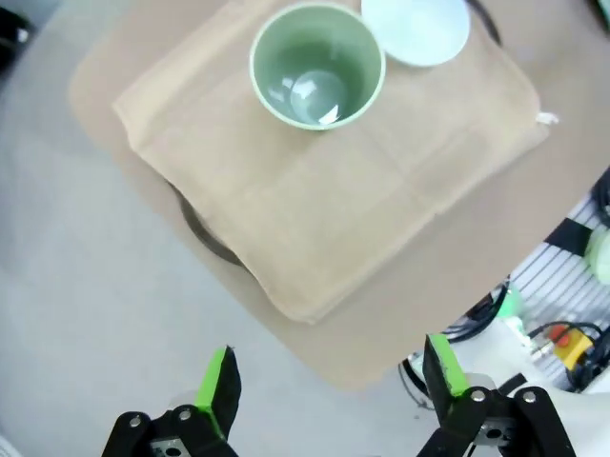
How far is the spot at pixel (106, 23) located from the spot at pixel (417, 299)? I need it in mm. Tell me briefly.
Answer:
About 1539 mm.
Which is at less depth: the spot at pixel (417, 299) or the spot at pixel (528, 304)? Tell me briefly.
Answer:
It looks like the spot at pixel (417, 299) is nearer.
Tell me how far into the scene the spot at pixel (379, 419) sits, measured from the camera. I need it in mm. Tell me briefly.
Answer:
About 1526 mm from the camera.
